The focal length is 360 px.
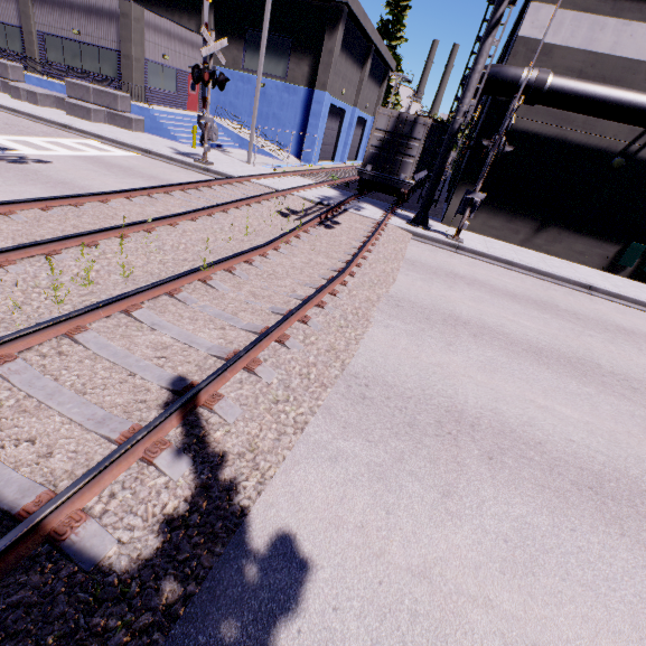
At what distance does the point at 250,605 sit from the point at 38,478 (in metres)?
1.98

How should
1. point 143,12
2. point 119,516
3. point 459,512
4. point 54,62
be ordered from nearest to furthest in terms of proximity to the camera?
point 119,516 → point 459,512 → point 143,12 → point 54,62

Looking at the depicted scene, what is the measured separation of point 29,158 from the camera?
11918 millimetres

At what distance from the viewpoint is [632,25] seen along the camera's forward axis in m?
13.8

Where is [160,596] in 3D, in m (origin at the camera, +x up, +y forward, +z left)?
(-1.92, 2.43, 1.14)

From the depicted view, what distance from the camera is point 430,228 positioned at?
16.3 metres

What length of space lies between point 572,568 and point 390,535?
1.89 meters

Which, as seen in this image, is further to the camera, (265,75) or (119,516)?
(265,75)

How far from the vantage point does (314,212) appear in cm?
1418

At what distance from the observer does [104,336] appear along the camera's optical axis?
461 cm

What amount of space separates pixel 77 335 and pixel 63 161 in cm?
1184

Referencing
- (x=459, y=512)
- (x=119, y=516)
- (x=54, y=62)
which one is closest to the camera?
(x=119, y=516)

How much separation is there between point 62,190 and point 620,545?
13496 mm

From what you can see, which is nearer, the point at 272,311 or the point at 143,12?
the point at 272,311

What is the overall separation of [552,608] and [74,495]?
414 cm

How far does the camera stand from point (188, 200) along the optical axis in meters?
11.3

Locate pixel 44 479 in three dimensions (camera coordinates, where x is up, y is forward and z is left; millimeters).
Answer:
(-1290, 2832, 2297)

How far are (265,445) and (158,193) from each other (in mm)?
10295

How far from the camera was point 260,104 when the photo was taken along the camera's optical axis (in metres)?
29.0

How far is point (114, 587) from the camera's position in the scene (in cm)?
238

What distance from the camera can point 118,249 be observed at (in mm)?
7009

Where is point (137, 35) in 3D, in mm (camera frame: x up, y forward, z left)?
(17489, 21812, 11351)

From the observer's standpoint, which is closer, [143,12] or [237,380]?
[237,380]
